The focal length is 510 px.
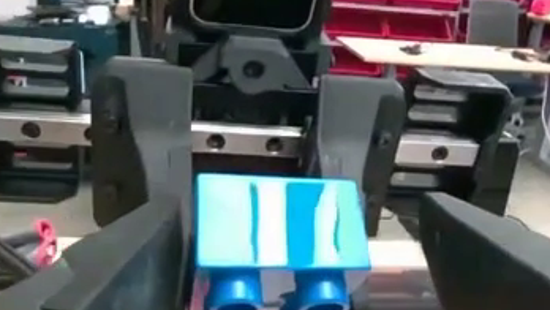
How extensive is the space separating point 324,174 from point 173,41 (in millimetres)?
77

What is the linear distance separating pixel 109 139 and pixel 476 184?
0.429ft

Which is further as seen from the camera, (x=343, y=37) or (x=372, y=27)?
(x=372, y=27)

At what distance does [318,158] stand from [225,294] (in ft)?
0.229

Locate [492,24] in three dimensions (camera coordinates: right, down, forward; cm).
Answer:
(170.2, -102.5, 398.9)

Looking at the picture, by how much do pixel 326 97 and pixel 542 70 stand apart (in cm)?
340.6

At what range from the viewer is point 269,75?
6.87 inches

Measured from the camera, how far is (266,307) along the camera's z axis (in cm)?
9.6

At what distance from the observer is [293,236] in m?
0.090

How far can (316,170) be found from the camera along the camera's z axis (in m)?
0.146

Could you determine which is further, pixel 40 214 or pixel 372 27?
pixel 372 27

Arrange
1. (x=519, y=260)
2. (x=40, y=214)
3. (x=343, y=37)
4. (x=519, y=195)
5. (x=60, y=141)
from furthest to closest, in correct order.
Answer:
1. (x=343, y=37)
2. (x=519, y=195)
3. (x=40, y=214)
4. (x=60, y=141)
5. (x=519, y=260)

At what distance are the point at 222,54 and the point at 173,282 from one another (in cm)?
9.2

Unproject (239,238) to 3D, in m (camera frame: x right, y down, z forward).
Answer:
(-0.006, 0.014, 0.088)

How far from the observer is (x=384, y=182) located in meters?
0.163

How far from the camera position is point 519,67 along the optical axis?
10.281 ft

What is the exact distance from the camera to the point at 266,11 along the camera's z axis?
0.177 m

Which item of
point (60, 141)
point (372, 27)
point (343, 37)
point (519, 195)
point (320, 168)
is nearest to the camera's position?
point (320, 168)

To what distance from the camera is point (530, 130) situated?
13.130ft

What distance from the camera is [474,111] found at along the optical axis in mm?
185

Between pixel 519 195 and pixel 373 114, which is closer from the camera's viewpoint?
pixel 373 114

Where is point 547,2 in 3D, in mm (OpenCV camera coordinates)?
(2253, -1264, 4201)
